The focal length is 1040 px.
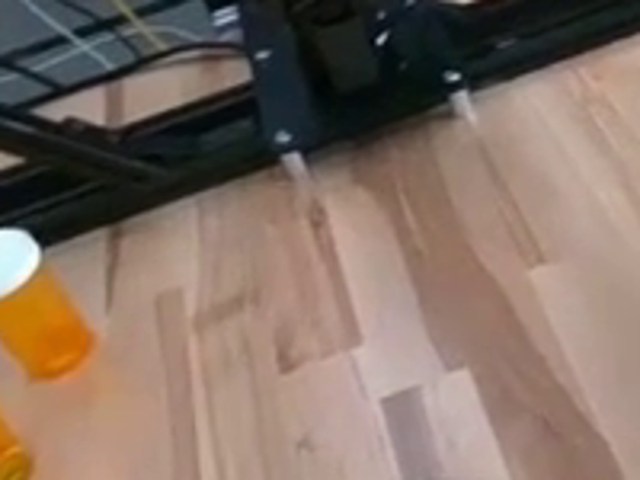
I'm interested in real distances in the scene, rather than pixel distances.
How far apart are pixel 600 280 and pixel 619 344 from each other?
0.04 m

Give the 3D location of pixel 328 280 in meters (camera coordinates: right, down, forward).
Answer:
(0.006, 0.021, 0.561)

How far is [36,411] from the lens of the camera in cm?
56.2

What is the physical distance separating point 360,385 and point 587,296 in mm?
116

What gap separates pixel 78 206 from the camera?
0.67m

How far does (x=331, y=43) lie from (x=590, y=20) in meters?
0.16

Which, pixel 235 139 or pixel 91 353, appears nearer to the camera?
pixel 91 353

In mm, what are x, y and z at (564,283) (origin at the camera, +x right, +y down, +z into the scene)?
(119, 20, 499)

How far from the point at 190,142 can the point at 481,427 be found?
0.972 ft

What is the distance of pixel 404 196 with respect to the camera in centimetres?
59.4

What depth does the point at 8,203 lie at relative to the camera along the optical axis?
0.69 m

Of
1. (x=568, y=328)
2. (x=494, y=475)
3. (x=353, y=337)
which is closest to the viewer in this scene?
(x=494, y=475)

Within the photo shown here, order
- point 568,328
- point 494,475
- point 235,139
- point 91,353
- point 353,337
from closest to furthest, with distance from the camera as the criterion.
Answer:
point 494,475 → point 568,328 → point 353,337 → point 91,353 → point 235,139

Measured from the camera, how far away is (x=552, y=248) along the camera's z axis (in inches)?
20.49

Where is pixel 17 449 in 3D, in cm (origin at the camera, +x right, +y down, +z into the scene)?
(-13.8, 10.0, 52.6)

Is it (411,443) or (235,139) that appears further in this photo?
(235,139)

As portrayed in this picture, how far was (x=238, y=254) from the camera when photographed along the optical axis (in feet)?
1.98

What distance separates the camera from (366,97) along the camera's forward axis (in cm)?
64.2

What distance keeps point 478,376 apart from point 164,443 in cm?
15.2

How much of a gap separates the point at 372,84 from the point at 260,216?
0.342ft

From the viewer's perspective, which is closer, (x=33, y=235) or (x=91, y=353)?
(x=91, y=353)

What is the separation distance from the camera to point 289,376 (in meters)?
0.52

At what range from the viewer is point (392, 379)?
0.49 metres
